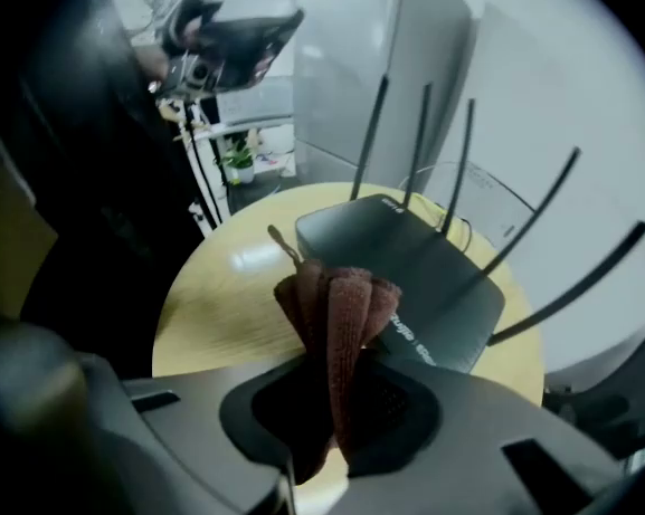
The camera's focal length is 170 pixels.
Tell me the distance from the viewpoint to the round wooden table at pixel x=227, y=291. Give it in centimeters. Answer: 19.3
Which one is less deep in the scene, the router at pixel x=406, y=266 or the bunched brown terry cloth at pixel x=339, y=312? Answer: bunched brown terry cloth
Which is at less depth: the surface at x=328, y=245 or the surface at x=410, y=365? Answer: surface at x=410, y=365
